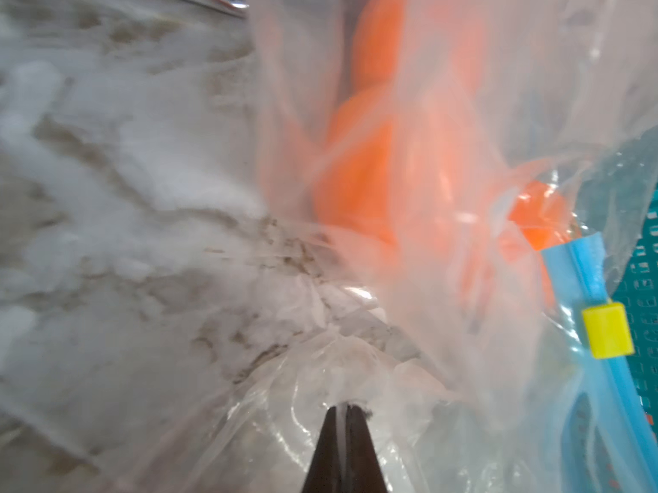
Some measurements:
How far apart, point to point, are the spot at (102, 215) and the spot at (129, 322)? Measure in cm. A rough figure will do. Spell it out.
Four centimetres.
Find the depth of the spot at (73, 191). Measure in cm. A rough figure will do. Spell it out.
Ten centimetres.
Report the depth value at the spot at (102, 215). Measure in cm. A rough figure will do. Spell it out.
Eleven centimetres.
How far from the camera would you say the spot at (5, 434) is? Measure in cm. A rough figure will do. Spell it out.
Nine centimetres.
